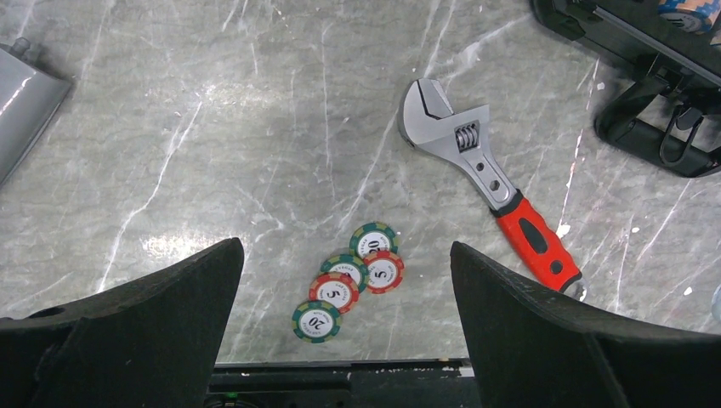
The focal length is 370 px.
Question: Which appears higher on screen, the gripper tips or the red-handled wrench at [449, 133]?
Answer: the red-handled wrench at [449, 133]

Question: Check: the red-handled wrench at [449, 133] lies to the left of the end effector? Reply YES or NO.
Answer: NO

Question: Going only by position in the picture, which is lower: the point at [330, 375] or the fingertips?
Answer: the point at [330, 375]

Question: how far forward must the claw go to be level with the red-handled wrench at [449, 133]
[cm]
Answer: 13.3

